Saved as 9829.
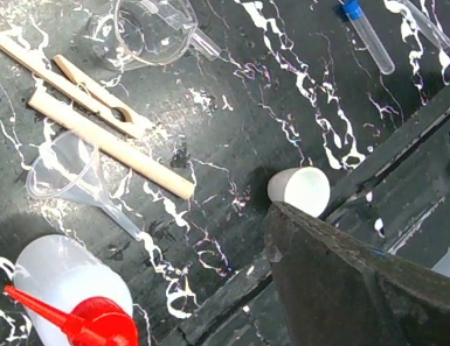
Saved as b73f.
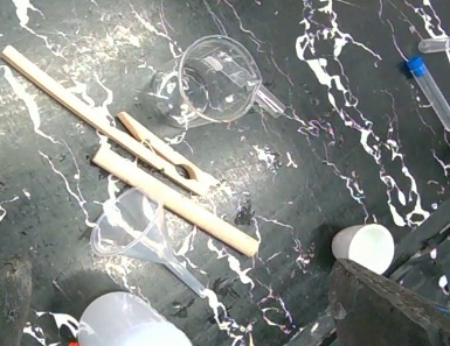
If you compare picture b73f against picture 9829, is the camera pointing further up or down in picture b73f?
Up.
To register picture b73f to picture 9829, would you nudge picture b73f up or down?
Up.
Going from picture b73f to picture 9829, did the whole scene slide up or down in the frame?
Up.
